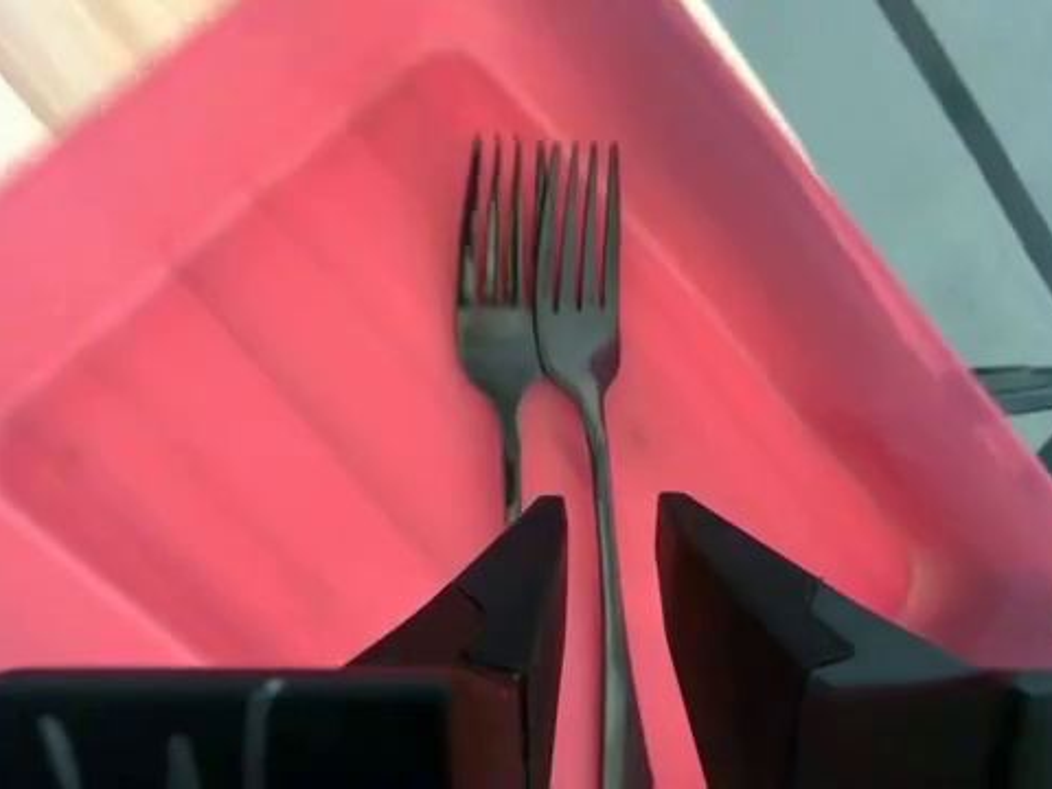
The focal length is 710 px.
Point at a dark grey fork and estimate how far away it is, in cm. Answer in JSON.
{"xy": [496, 314], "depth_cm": 19.4}
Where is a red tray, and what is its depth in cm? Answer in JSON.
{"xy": [178, 435], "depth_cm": 17.7}
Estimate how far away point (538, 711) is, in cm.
7.4
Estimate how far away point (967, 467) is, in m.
0.192
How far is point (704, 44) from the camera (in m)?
0.154
